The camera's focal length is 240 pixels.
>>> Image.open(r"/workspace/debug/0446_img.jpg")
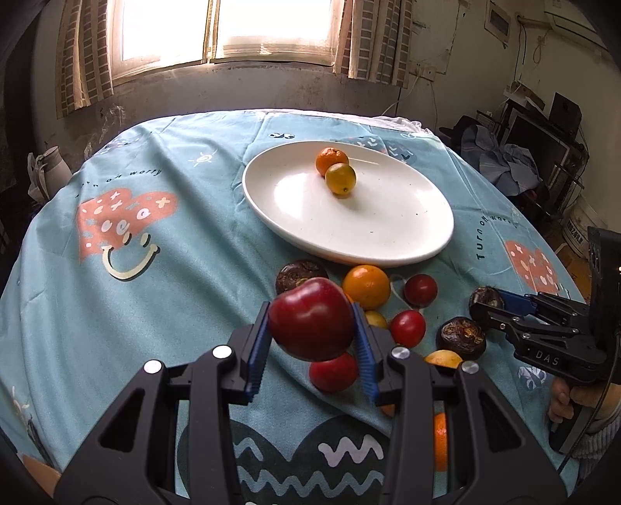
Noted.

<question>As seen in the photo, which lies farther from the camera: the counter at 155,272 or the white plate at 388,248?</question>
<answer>the white plate</answer>
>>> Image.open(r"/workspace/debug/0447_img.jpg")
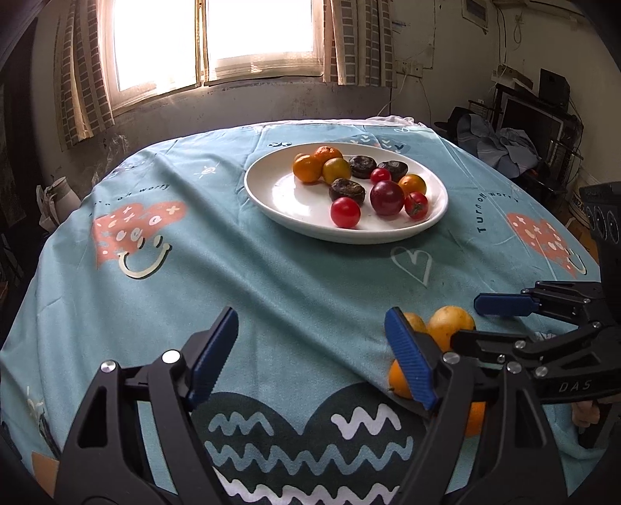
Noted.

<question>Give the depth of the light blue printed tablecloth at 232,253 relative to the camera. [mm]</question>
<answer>approximately 215 millimetres</answer>
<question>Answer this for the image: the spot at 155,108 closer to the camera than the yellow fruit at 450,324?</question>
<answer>no</answer>
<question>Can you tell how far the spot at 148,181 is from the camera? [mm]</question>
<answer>approximately 349 millimetres</answer>
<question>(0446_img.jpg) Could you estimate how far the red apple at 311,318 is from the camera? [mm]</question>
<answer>approximately 91 millimetres</answer>
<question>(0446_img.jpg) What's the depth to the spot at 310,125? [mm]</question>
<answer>approximately 486 millimetres</answer>
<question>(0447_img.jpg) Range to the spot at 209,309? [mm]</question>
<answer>approximately 173 millimetres</answer>
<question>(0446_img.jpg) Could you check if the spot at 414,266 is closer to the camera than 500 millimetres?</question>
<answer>yes</answer>
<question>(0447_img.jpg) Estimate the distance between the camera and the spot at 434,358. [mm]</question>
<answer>approximately 74 millimetres</answer>
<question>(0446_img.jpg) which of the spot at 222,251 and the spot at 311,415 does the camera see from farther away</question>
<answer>the spot at 222,251</answer>
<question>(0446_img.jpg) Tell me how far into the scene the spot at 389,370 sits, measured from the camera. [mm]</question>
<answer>approximately 68 millimetres</answer>
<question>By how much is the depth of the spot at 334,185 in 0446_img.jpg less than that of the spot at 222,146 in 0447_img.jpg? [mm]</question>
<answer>201 millimetres</answer>
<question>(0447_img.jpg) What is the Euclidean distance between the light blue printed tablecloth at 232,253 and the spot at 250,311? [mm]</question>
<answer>approximately 66 millimetres</answer>
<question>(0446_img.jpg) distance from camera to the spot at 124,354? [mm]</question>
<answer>approximately 125 millimetres</answer>
